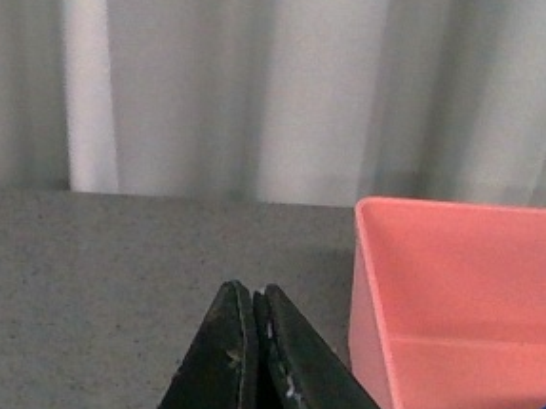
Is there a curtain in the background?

Yes, a pale one.

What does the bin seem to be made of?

Plastic, it seems.

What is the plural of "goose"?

It's "geese".

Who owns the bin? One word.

Unknown

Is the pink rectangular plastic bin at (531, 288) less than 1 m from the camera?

Yes

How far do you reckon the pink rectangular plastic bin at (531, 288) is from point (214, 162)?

0.28 m

